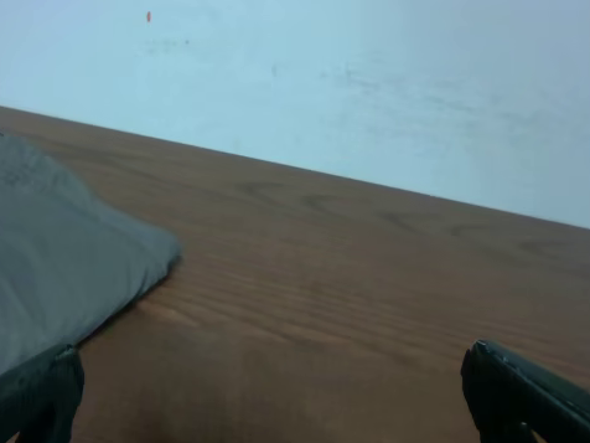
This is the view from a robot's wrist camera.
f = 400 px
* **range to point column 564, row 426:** 6.7 cm.
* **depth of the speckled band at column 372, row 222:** Not in the image.
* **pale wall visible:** True.
